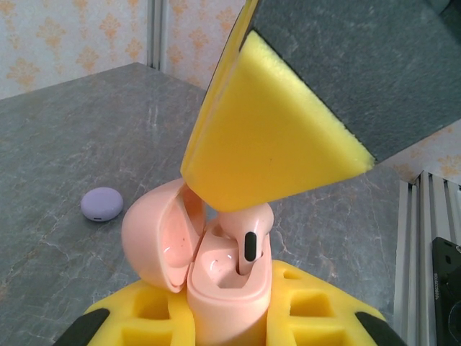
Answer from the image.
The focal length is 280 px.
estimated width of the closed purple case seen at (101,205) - 50 millimetres
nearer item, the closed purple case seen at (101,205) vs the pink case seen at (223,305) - the pink case
